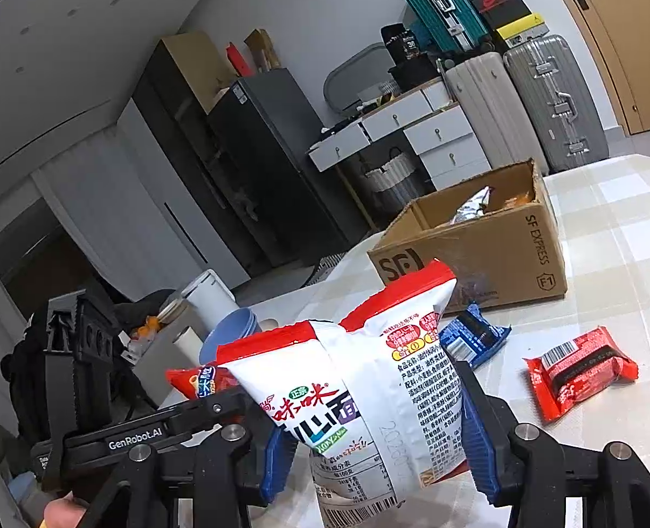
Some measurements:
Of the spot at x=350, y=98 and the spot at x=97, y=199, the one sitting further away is the spot at x=97, y=199.
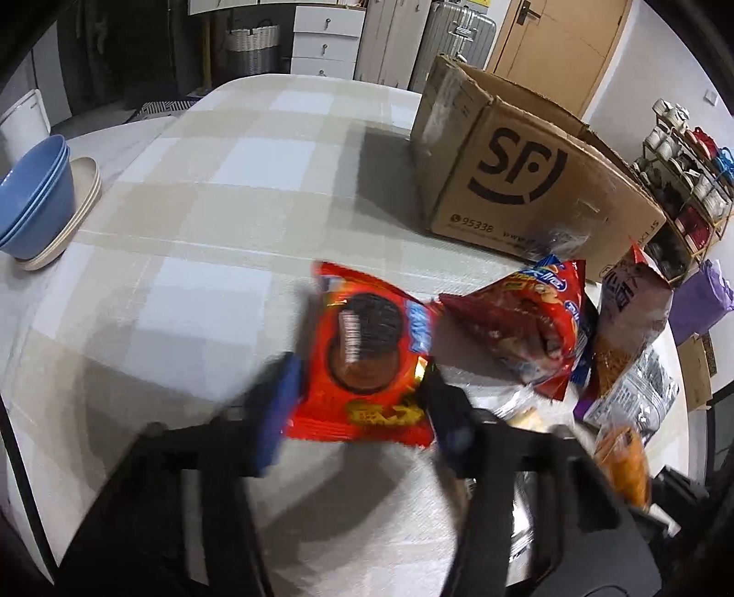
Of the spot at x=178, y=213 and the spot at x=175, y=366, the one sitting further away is the spot at x=178, y=213.
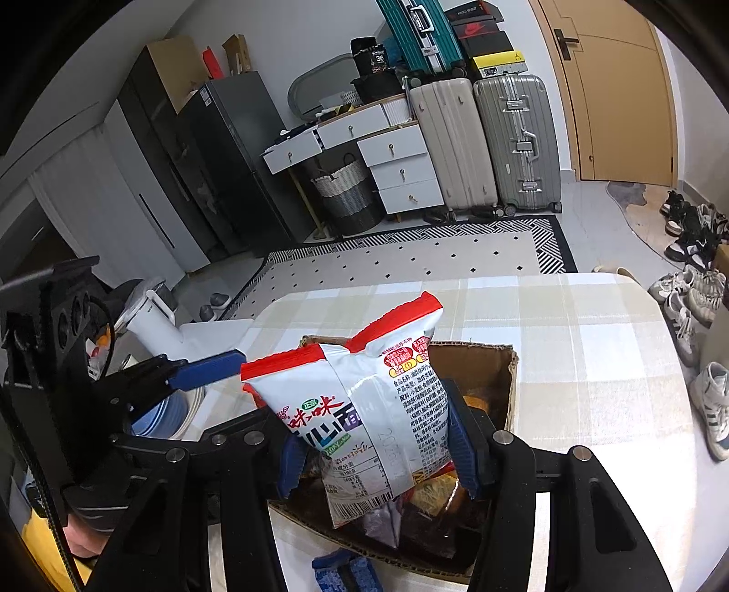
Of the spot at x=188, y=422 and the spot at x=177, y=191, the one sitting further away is the spot at x=177, y=191.
